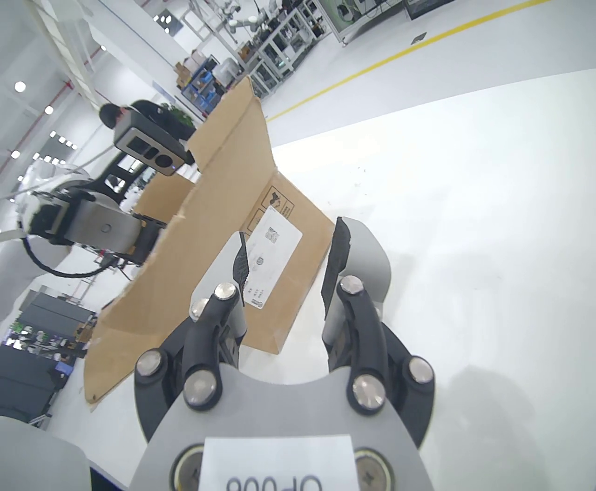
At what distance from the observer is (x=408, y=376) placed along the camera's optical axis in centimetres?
6.2

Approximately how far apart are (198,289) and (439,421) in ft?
0.679

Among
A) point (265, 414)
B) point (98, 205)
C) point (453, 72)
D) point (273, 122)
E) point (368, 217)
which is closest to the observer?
point (265, 414)

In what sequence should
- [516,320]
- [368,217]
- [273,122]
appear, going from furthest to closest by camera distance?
[273,122], [368,217], [516,320]

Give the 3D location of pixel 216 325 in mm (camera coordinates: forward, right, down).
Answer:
(70, -24, 28)

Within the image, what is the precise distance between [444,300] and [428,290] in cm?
1.7

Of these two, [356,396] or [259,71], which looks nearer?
[356,396]

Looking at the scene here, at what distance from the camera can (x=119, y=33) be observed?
353.4cm

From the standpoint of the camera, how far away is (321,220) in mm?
309

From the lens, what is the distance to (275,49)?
385.9cm

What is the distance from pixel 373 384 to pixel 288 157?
0.571 metres

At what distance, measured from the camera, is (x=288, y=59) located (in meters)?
3.989

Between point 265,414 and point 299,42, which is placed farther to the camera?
point 299,42

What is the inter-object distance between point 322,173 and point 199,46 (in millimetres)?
5871

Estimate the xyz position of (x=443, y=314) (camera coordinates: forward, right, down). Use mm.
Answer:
(195, 138, 70)

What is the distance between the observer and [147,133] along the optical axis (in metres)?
0.210

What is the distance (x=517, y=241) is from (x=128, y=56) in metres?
5.729

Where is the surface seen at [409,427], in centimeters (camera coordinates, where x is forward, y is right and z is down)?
(5.4, 3.0, 4.9)

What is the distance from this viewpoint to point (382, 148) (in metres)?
0.367

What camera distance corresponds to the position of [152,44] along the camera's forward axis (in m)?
3.892

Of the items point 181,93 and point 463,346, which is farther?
point 181,93

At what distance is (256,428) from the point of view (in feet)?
0.155

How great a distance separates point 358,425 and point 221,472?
0.099 feet
